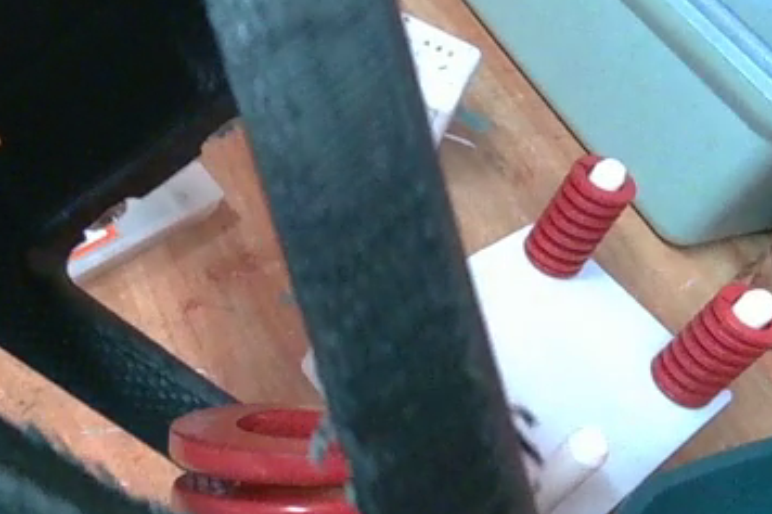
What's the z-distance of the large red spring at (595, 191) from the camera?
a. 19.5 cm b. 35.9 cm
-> b. 35.9 cm
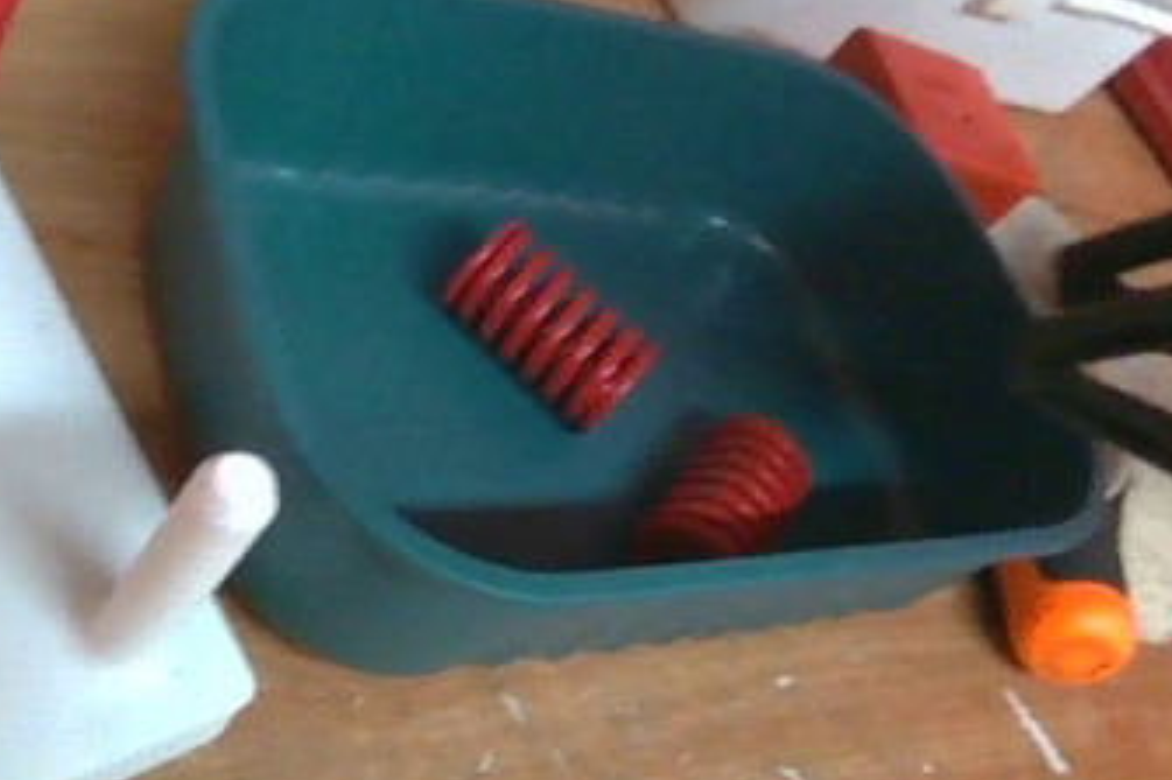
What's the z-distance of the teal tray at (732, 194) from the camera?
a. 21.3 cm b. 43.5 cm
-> b. 43.5 cm
